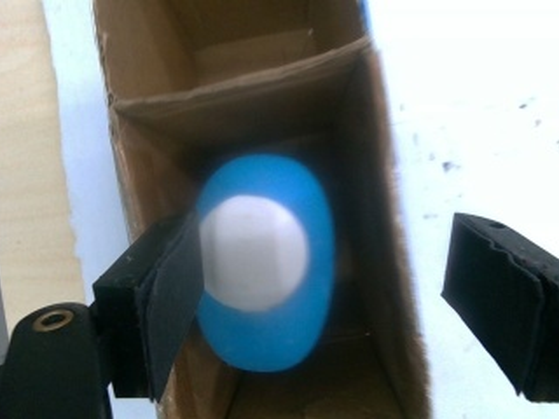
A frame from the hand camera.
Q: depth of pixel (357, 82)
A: about 15.4 centimetres
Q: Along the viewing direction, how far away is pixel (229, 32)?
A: about 28.8 centimetres
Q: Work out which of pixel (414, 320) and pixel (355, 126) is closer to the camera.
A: pixel (414, 320)
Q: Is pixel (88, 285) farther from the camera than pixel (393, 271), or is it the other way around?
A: pixel (88, 285)
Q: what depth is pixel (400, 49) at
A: about 29.8 centimetres
